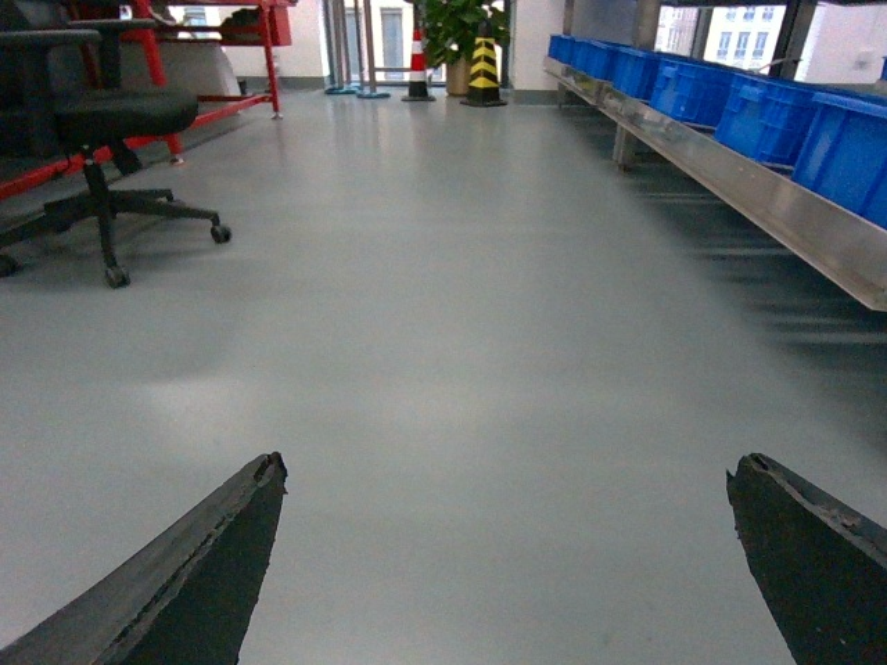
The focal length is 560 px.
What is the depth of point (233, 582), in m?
0.084
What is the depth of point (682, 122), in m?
1.558
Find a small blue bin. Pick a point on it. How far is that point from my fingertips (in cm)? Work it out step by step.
Where the fingertips would meet: pixel (502, 471), depth ≈ 10.1 cm
Small blue bin: pixel (841, 162), depth ≈ 94.8 cm
Forward = object depth − fingertip depth = 94.8 − 10.1 = 84.7 cm
Right of the fingertips ≈ 65.8 cm
Down from the fingertips ≈ -33.8 cm
Distance = √(forward² + right² + down²) = √(84.7² + 65.8² + (-33.8)²) = 112.5 cm
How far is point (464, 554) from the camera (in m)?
0.767
